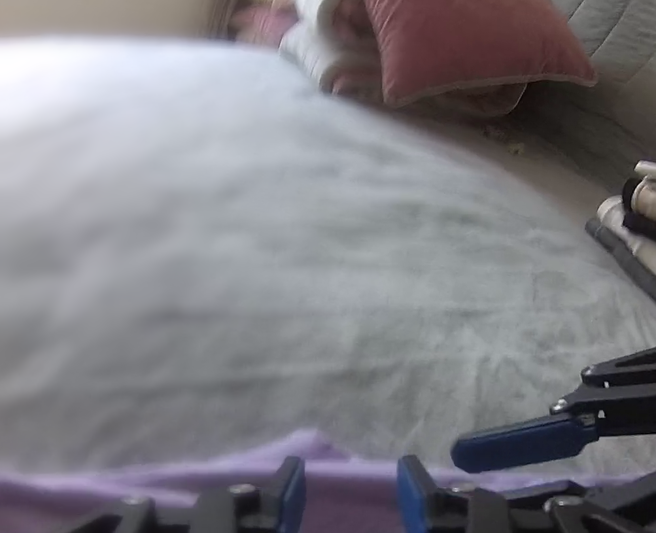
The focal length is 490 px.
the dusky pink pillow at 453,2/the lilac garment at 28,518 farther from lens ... The dusky pink pillow
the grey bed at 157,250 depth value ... 12.8 in
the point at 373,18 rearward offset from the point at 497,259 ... 16.7 in
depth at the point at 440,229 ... 18.6 in
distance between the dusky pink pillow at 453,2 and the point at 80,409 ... 34.6 in
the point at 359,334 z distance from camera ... 11.5 in
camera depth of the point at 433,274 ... 15.2 in
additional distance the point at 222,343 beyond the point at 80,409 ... 2.5 in
